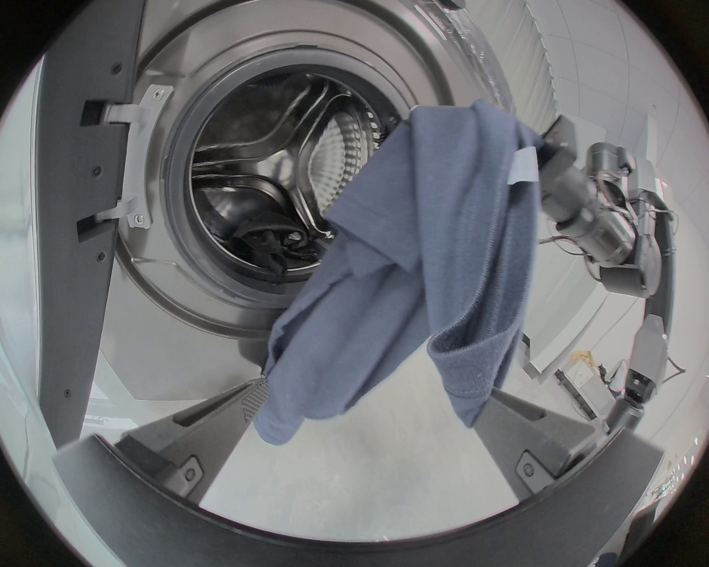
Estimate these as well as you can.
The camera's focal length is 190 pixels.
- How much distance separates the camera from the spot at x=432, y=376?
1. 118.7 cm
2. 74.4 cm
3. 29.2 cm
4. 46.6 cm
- 2.
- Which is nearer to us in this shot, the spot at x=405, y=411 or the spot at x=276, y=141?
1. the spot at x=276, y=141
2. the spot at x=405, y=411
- 1.
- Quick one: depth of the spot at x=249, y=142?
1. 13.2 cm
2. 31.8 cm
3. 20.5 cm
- 2.
